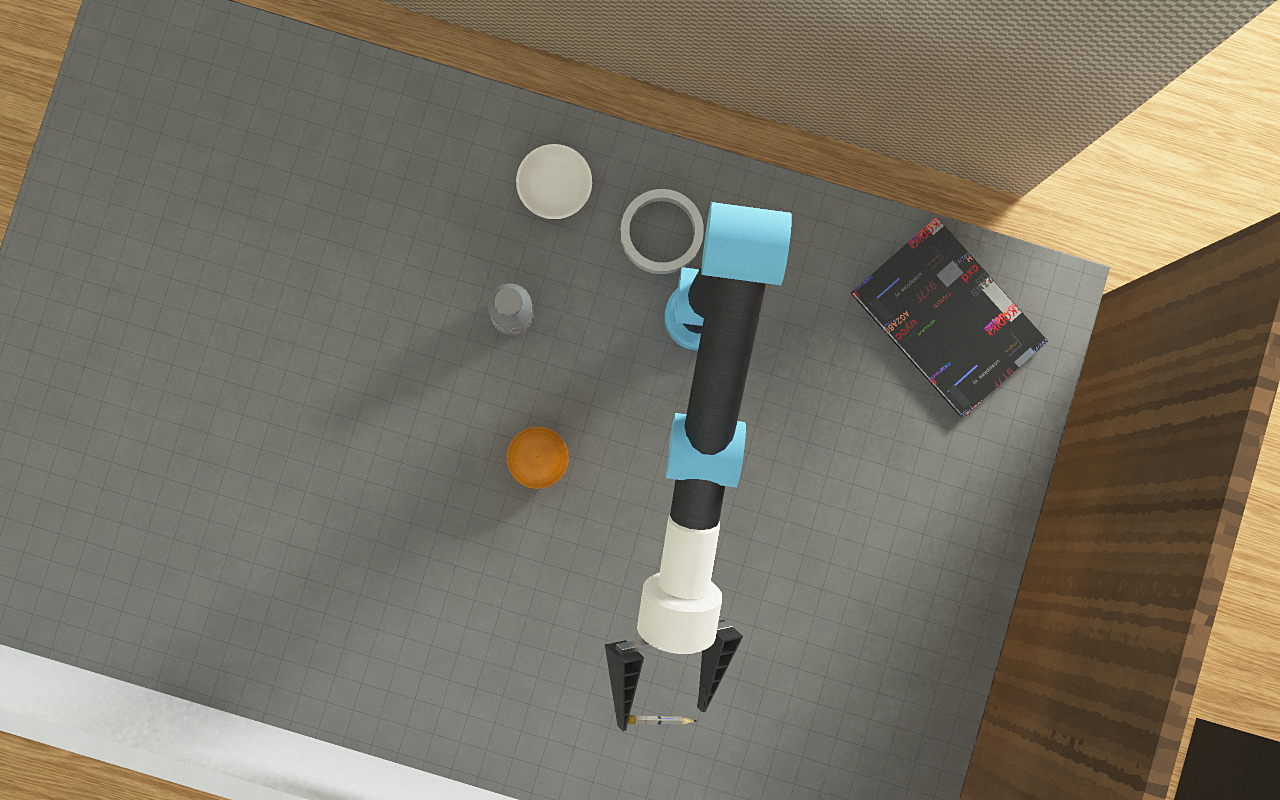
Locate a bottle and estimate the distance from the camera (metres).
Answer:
[510, 309], 2.055 metres

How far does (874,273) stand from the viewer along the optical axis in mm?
2170

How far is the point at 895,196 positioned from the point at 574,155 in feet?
3.007

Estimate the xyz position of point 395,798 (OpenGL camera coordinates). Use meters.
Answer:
(-0.246, -0.402, -1.889)

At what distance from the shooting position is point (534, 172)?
7.152 ft

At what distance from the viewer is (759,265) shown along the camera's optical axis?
1.493 metres

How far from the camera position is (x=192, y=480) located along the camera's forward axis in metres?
2.146

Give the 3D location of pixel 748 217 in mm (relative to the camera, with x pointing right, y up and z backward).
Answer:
(86, 145, -1494)

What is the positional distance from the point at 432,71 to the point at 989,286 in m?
0.695

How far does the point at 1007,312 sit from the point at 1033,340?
44mm

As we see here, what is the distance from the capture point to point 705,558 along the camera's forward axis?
5.658 feet

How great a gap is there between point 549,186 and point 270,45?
0.365 meters

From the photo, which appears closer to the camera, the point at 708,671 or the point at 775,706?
the point at 708,671

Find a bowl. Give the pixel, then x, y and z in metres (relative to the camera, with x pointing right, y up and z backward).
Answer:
(554, 181), at (-0.099, 0.254, -2.181)

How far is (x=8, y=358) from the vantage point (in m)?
2.150

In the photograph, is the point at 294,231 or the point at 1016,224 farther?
the point at 1016,224

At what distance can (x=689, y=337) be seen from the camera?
2.141 metres

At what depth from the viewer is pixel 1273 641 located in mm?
2920
